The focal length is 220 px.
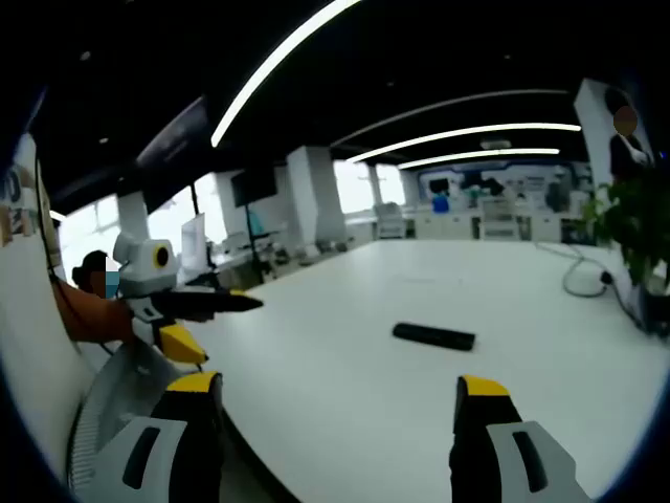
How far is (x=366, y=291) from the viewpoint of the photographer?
61.7cm

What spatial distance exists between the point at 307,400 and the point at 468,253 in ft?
2.700

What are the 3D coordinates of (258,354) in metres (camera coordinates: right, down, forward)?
(-0.153, 0.171, 0.394)

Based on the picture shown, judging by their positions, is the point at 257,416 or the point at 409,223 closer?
the point at 257,416

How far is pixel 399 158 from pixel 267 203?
340.7cm

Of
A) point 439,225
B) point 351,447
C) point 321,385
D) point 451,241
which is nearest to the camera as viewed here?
point 351,447

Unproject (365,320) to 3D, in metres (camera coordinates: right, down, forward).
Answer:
(0.064, 0.112, 0.464)

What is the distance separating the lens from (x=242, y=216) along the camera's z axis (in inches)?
147.96

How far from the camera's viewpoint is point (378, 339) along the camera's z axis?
38.4cm

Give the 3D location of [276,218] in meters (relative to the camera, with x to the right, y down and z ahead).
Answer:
(-1.165, -0.974, 4.187)

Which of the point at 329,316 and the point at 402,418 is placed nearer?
the point at 402,418

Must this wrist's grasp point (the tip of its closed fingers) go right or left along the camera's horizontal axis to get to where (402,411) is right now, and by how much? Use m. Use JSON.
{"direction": "right", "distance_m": 0.069}

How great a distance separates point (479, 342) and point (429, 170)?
18.230ft

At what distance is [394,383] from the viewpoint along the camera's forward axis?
0.271 m

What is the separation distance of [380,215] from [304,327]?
300.3 centimetres

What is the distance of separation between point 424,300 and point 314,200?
384.2 centimetres

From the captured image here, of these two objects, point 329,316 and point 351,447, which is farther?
point 329,316

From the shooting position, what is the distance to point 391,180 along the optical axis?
511.0 centimetres

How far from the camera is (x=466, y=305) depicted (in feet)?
1.386

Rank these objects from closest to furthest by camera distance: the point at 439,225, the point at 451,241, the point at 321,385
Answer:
the point at 321,385, the point at 451,241, the point at 439,225

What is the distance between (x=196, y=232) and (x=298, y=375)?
0.790 metres

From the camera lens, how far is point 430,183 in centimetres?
473.1

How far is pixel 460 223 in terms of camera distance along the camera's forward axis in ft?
8.121

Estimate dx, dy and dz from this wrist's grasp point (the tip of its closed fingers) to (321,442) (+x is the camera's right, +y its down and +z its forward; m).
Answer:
(-0.027, 0.141, 0.065)

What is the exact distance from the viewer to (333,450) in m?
0.181

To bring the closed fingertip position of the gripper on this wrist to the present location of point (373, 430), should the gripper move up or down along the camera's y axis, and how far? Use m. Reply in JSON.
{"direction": "down", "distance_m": 0.130}

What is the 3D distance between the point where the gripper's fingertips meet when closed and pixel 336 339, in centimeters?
29.5
